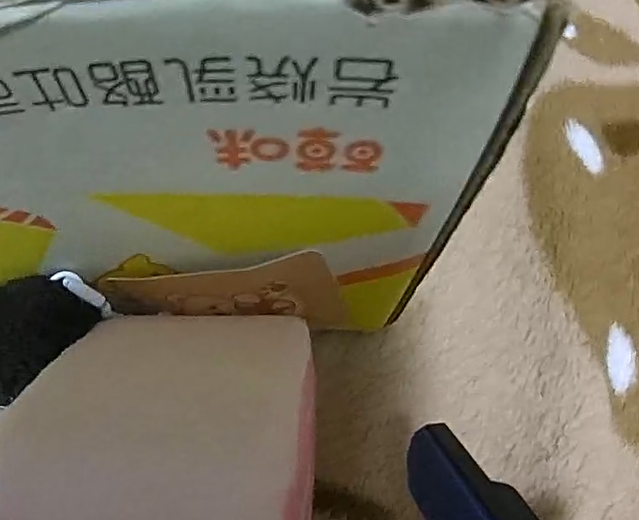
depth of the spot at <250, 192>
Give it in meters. 0.082 m.
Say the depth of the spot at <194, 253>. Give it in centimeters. 10.2 cm.
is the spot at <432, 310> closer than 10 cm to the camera No.
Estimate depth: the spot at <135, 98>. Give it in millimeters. 61 mm.
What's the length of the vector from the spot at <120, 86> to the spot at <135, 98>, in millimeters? 3 mm.
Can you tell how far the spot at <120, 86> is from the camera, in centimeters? 5.8 cm.
